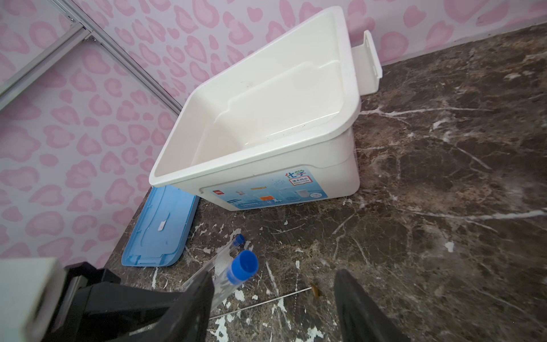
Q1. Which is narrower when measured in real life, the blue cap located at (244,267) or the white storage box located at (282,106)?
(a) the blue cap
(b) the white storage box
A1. (a) the blue cap

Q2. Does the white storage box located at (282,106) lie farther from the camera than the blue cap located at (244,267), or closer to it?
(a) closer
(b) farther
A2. (b) farther

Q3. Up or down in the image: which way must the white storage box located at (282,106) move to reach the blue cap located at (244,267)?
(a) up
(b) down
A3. (b) down

